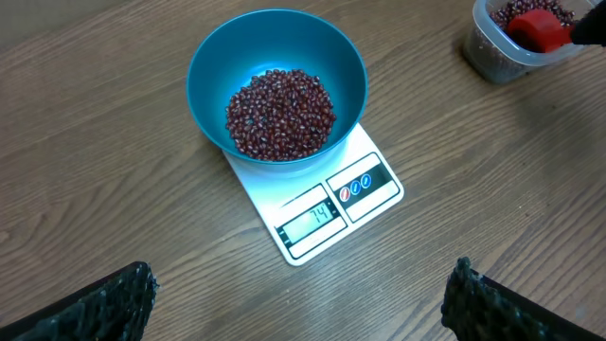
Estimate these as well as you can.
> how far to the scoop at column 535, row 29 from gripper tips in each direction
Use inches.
right by 10.8 inches / up by 2.5 inches / forward by 12.9 inches
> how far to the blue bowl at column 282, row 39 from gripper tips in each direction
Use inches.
left by 0.9 inches / up by 2.1 inches / forward by 11.5 inches
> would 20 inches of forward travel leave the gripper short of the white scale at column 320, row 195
no
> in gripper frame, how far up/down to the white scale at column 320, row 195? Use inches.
down by 3.9 inches
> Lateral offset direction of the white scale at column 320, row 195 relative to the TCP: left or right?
right
